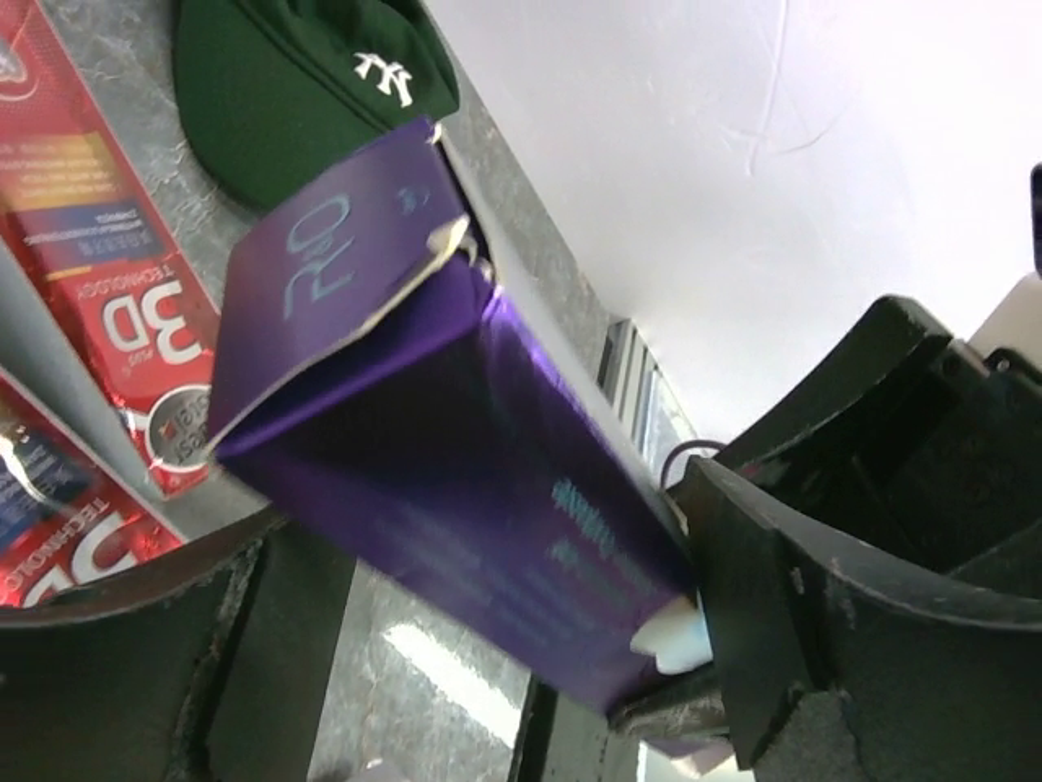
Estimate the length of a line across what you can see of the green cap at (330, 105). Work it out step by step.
Actual size ≈ 15.3 cm
Edges: (179, 105), (458, 105)
Apparent size = 458 - 179 = 279 px
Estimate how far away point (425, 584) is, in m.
0.097
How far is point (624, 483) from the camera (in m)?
0.096
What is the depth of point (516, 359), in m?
0.072
